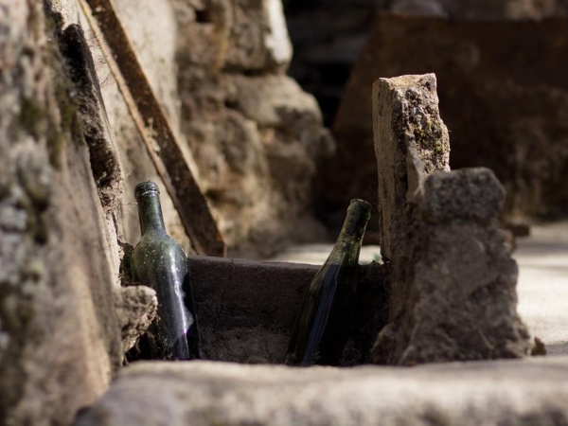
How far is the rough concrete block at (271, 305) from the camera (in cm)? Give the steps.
Edges: (195, 308), (387, 314)
Actual size: about 26.6 cm
Apparent size = sqrt((387 - 195)^2 + (314 - 308)^2) = 192 px
Focal length: about 2110 px
Distance from the camera = focal length * actual size / apparent size = 2110 * 26.6 / 192 = 292.3 cm
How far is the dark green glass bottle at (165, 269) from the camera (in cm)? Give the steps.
Edges: (146, 181), (173, 359)
Actual size: about 23.6 cm
Apparent size = sqrt((173 - 146)^2 + (359 - 181)^2) = 180 px
Distance from the camera = focal length * actual size / apparent size = 2110 * 23.6 / 180 = 276.6 cm
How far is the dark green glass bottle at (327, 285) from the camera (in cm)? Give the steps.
Edges: (369, 202), (307, 366)
Actual size: about 23.4 cm
Apparent size = sqrt((369 - 307)^2 + (366 - 202)^2) = 175 px
Distance from the camera = focal length * actual size / apparent size = 2110 * 23.4 / 175 = 282.1 cm
